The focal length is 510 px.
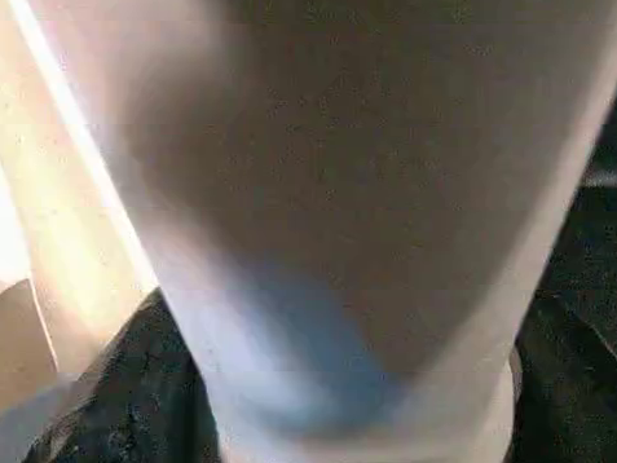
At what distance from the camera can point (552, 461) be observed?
0.072 meters

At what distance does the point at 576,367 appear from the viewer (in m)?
0.070

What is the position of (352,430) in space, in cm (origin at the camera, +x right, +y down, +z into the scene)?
(0.6, 2.5, 6.4)

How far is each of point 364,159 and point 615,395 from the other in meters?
0.048

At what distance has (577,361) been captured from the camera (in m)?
0.071

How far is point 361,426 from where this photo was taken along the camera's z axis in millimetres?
64

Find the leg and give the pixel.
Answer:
(344, 198)

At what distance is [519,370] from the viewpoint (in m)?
0.078

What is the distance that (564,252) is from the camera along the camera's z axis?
0.187 meters

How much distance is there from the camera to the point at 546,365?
0.242ft

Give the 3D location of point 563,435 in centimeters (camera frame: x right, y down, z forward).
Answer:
(3.5, 2.8, 6.9)

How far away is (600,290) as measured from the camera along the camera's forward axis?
17.6 cm
